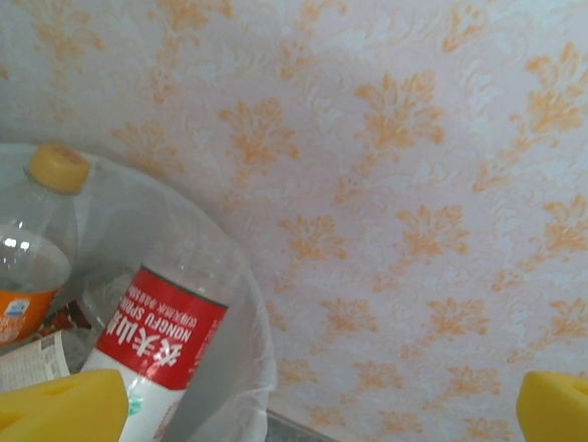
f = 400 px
the red label at x=159, y=332/the orange label at x=23, y=310 closer to jaws ... the red label
